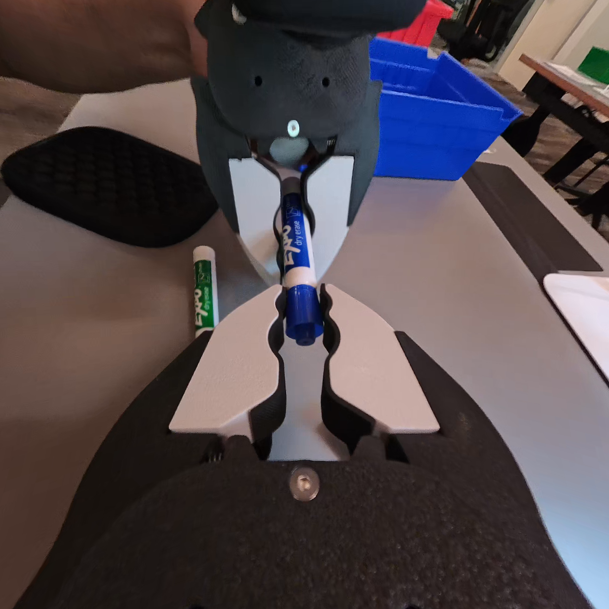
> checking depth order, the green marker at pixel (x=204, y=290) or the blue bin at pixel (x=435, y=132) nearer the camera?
the green marker
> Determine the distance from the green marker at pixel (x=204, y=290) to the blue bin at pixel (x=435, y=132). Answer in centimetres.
33.9 cm
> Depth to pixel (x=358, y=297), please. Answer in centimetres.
24.7 cm
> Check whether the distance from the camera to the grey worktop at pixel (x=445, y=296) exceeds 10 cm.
yes
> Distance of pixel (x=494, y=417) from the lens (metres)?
0.207 m
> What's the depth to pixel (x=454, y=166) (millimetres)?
378 mm
